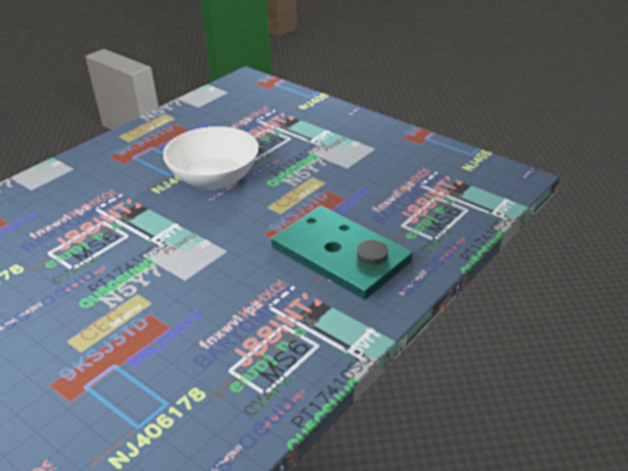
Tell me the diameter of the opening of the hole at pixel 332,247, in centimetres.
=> 2.3
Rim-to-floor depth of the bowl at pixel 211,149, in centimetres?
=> 4.0
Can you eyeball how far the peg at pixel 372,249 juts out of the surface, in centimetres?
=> 1.0
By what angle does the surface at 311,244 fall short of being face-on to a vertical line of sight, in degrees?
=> 0
